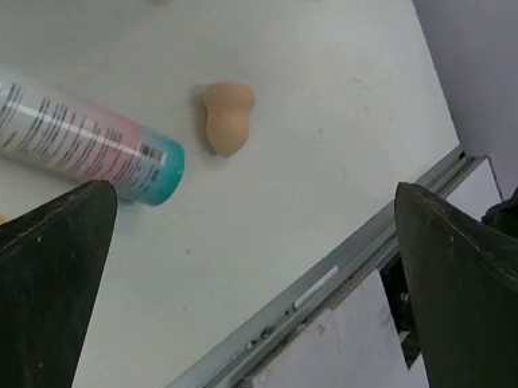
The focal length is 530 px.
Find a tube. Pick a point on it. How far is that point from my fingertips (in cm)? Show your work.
Where the fingertips would meet: pixel (252, 192), depth ≈ 14.9 cm
Tube: pixel (51, 136), depth ≈ 27.2 cm
Forward = object depth − fingertip depth = 27.2 − 14.9 = 12.3 cm
Right of the fingertips ≈ -10.8 cm
Down from the fingertips ≈ -1.5 cm
Distance = √(forward² + right² + down²) = √(12.3² + (-10.8)² + (-1.5)²) = 16.4 cm
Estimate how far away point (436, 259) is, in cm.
10.9
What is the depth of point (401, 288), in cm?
55.5
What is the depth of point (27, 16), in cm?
31.9
